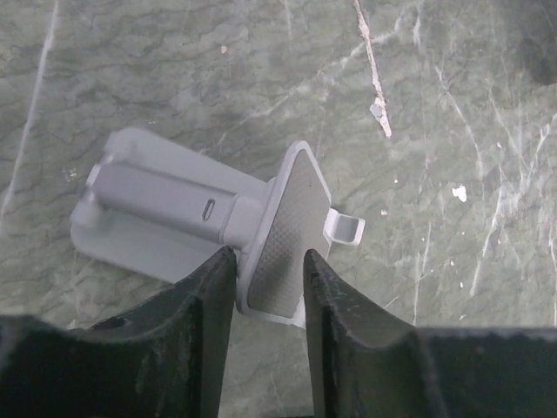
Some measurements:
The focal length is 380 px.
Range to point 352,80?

~23.9 centimeters

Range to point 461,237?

~25.1 centimeters

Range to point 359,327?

~7.4 centimeters

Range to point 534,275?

~26.7 centimeters

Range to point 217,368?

~12.2 centimeters

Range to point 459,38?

~27.0 centimeters

